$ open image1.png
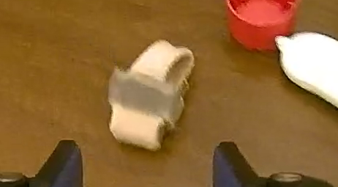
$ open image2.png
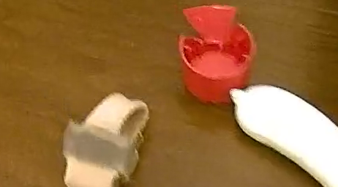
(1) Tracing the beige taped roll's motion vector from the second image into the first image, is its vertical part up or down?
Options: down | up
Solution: up
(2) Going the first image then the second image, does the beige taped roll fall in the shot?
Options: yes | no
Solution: yes
